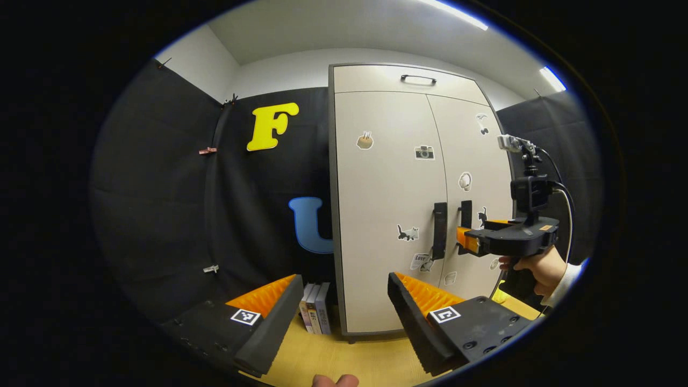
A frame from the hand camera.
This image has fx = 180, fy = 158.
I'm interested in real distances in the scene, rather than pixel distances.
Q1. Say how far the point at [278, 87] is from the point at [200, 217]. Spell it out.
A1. Ninety-three centimetres.

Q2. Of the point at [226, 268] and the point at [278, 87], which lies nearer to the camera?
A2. The point at [226, 268].

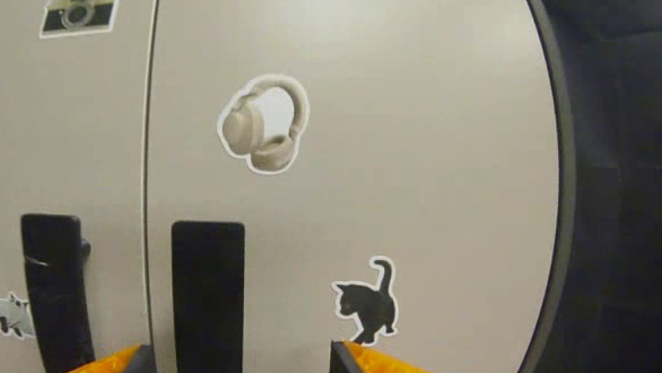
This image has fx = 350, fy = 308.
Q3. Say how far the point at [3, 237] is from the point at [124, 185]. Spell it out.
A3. Eight centimetres.

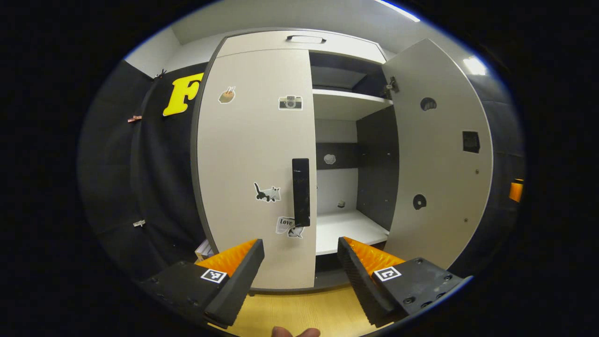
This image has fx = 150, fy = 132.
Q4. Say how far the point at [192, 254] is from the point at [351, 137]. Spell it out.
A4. One hundred twenty-two centimetres.

